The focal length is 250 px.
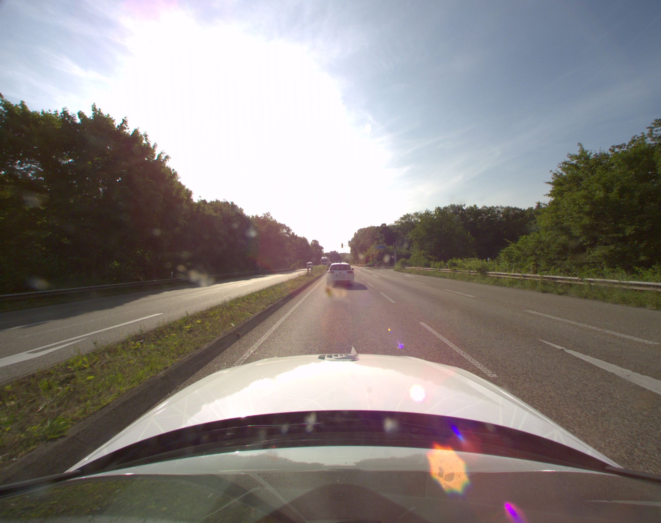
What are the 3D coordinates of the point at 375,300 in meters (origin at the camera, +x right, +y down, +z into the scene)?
(1.60, 1.58, 9.84)

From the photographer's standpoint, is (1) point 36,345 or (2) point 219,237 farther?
(2) point 219,237

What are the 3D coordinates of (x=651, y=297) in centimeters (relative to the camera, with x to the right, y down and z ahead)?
(989, 116, 774)

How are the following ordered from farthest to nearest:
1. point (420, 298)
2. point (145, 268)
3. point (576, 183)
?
point (145, 268) → point (576, 183) → point (420, 298)

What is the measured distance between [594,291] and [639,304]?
155 cm

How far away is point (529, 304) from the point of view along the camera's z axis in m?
8.64

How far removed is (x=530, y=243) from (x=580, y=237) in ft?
7.82

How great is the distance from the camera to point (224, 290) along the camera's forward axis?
14.6 metres

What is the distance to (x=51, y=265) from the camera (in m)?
15.8

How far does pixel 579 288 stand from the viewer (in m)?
10.1

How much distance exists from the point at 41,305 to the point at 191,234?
65.5 feet

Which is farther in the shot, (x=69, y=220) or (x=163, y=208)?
(x=163, y=208)

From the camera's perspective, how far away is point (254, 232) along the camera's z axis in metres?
47.1

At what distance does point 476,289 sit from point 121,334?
47.4ft

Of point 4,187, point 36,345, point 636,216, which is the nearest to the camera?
point 36,345

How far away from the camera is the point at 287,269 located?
73.3 metres

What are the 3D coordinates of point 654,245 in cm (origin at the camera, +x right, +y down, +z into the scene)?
(1278, -58, 988)

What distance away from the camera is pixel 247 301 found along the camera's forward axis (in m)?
8.26

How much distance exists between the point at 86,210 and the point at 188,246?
1435 cm

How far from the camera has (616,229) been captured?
11135mm

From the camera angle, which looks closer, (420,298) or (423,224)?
(420,298)

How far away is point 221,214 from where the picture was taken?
4004 cm

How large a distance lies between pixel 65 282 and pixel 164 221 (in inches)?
391
